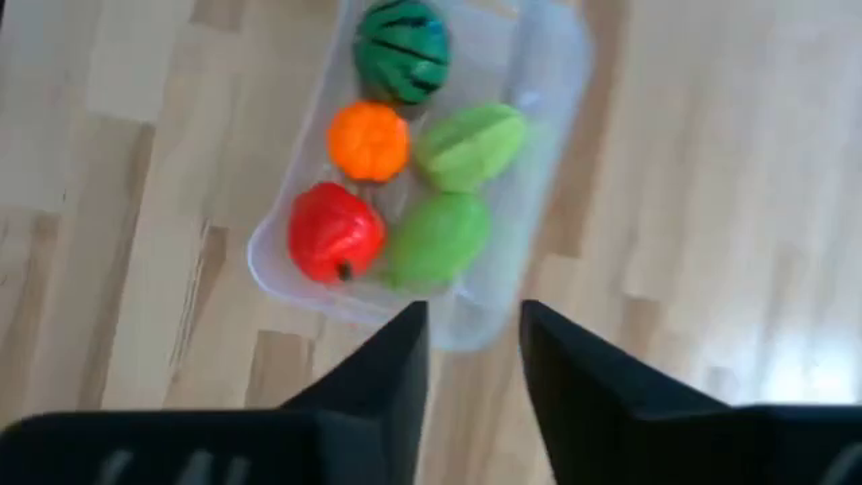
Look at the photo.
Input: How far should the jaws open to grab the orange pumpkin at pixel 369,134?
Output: Something like 47 mm.
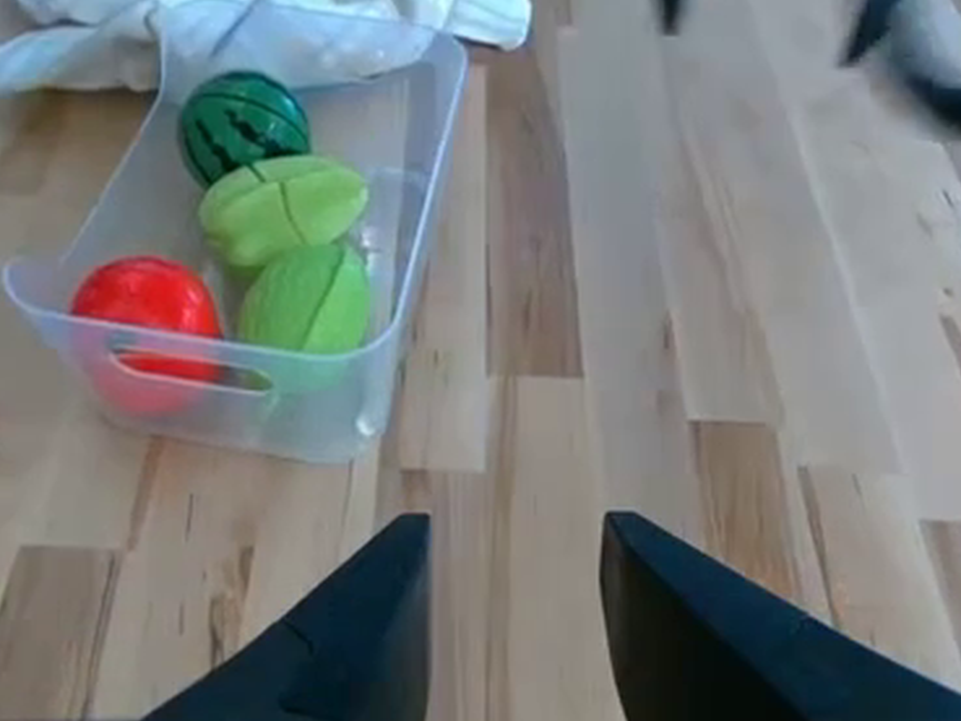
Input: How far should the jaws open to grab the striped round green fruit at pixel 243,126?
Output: Something like 56 mm.
